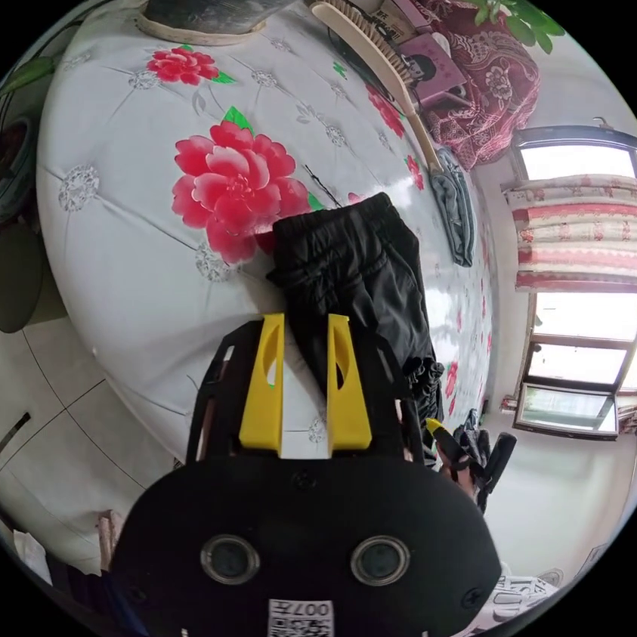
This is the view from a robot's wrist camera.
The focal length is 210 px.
How far off is point column 464, row 150 from point column 211, row 217? Use centimeters. No need to be exact. Number only.
118

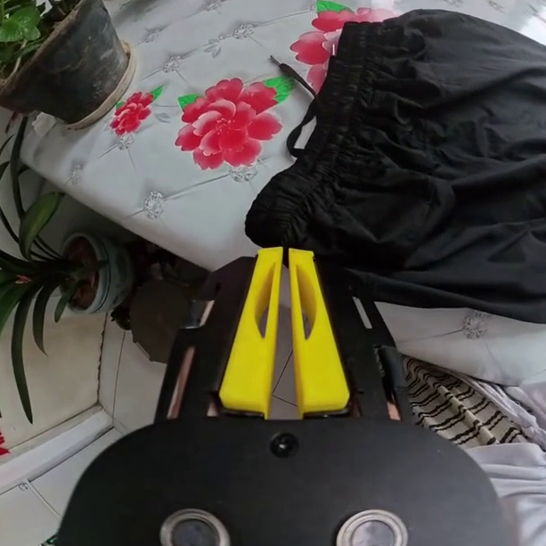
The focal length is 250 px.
How far off is point column 87, row 118 from point column 84, row 324? Use centimeters. No need to be exact. Number only.
130

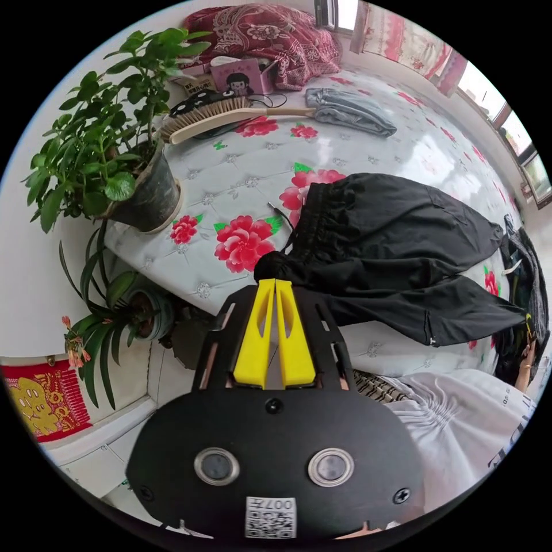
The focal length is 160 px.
How far off is point column 399, row 226 from point column 352, row 206? Use centimeters. No need to be exact. Number only.
12

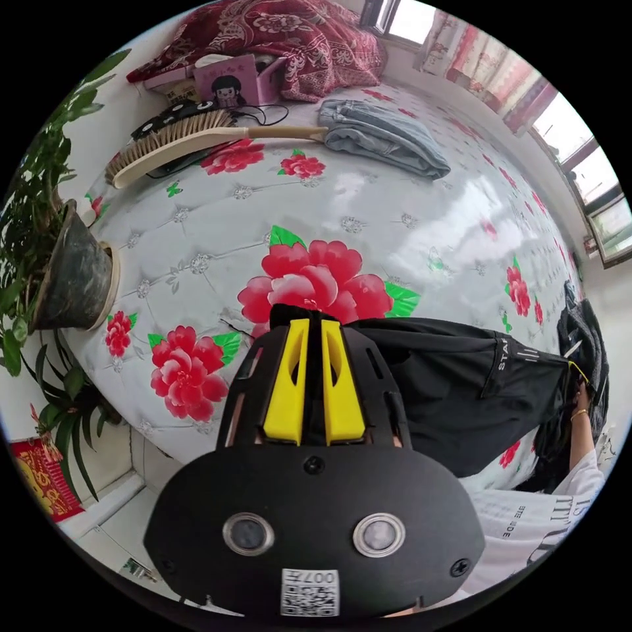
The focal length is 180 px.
How far off is point column 312, row 224 from point column 459, row 260? Use centimeters. No need to be exact. Number only.
27

